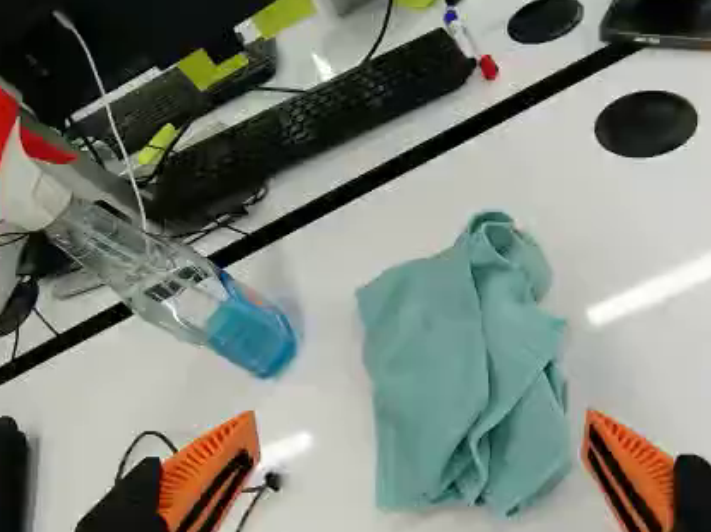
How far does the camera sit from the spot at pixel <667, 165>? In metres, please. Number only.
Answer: 0.357
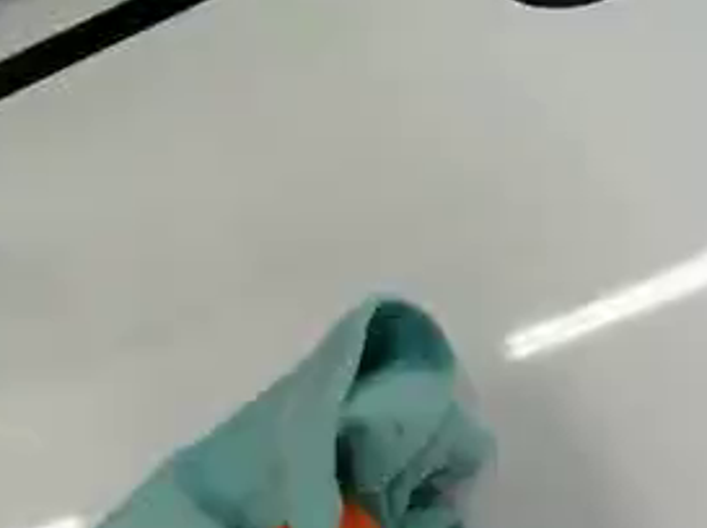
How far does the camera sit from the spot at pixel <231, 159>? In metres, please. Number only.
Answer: 0.366
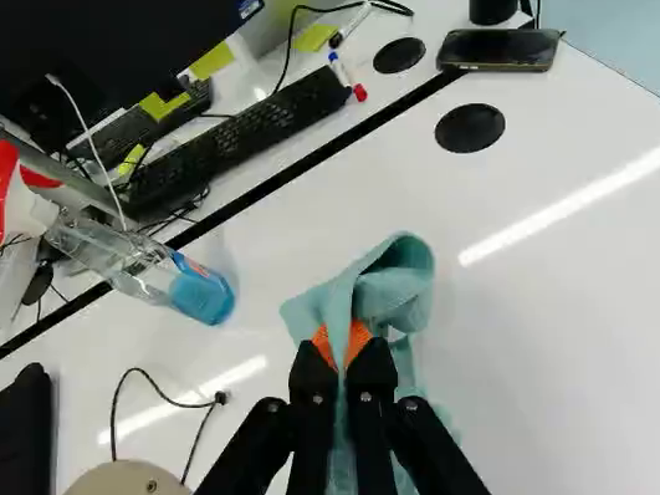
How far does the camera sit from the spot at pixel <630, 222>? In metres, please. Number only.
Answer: 0.296
